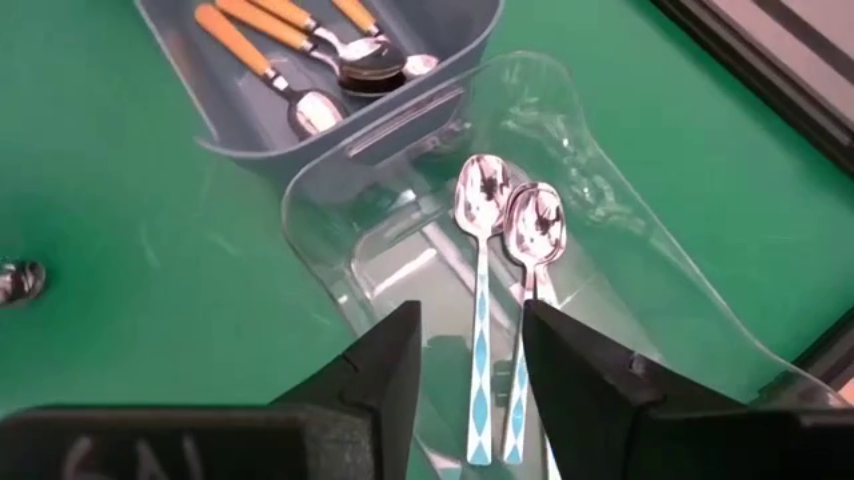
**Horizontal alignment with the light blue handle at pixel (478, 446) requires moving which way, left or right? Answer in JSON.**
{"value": "right"}

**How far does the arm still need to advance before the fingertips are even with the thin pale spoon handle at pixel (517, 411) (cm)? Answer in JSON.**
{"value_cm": 12.1}

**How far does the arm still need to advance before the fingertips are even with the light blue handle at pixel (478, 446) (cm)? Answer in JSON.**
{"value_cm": 11.0}

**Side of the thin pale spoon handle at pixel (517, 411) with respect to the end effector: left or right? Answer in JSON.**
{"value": "right"}

